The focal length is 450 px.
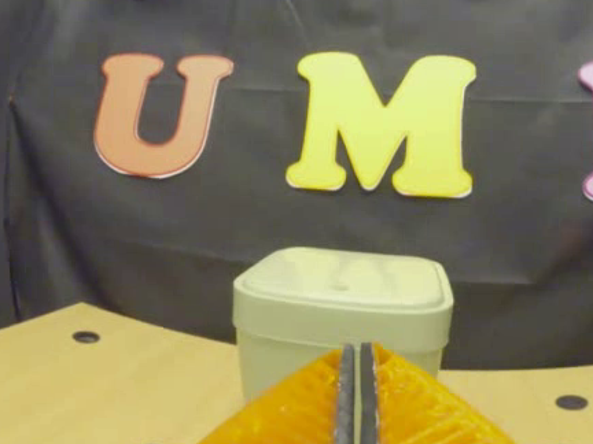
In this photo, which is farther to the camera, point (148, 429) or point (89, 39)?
point (89, 39)

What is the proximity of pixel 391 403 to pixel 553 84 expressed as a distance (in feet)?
2.57

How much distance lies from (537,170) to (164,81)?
2.596ft

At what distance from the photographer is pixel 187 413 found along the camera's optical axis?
23.42 inches

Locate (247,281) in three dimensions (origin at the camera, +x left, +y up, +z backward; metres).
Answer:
(0.048, -0.066, -0.418)

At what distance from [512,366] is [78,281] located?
3.198 feet

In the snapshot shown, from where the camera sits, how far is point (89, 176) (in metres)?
0.90

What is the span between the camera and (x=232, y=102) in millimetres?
863

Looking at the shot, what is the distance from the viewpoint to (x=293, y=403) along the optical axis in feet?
0.40

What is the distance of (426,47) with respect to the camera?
2.490 feet

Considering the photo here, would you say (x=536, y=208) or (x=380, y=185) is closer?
(x=536, y=208)

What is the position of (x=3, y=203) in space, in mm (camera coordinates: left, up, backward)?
(739, 14, -913)

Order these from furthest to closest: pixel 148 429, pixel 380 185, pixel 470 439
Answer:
pixel 380 185 > pixel 148 429 > pixel 470 439

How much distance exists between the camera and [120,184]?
89.8cm

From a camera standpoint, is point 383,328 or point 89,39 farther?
point 89,39

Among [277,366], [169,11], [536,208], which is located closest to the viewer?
[277,366]

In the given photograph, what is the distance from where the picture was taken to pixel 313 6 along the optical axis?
0.82 m

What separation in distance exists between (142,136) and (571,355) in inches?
40.28

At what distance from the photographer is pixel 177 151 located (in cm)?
87.9

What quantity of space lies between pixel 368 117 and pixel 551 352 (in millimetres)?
645

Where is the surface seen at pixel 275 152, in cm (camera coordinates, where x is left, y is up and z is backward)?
(4.3, 15.2, -84.9)

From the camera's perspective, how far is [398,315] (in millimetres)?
361

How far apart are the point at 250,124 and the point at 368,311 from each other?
1.969 ft
